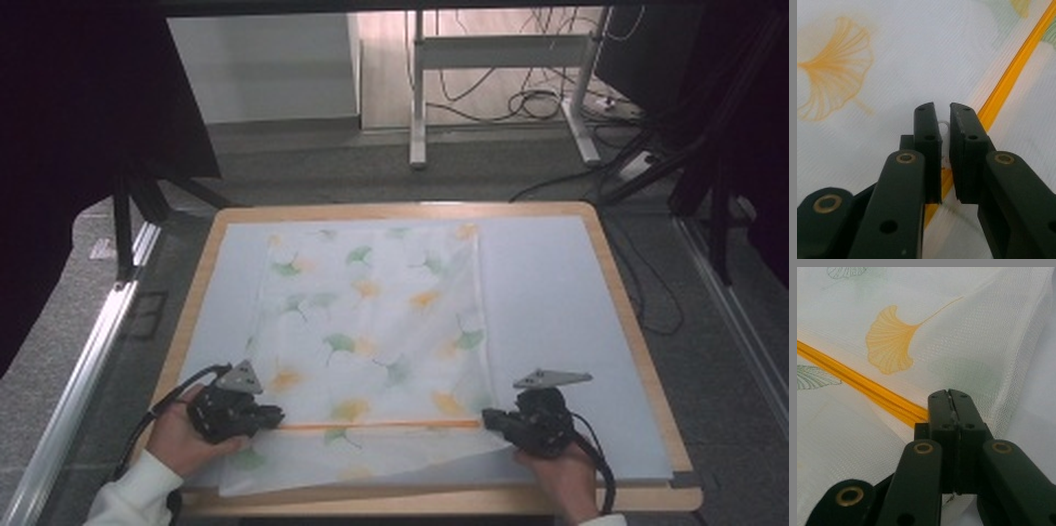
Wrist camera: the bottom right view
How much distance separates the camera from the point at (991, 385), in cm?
Depth: 9.5 centimetres.
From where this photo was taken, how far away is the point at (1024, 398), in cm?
I'd estimate 10.2 centimetres.
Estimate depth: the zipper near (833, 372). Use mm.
137 millimetres.
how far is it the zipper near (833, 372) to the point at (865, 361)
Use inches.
I get 0.9 inches.
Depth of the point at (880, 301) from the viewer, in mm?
Roughly 160 millimetres.
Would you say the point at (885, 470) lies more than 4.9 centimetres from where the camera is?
Yes
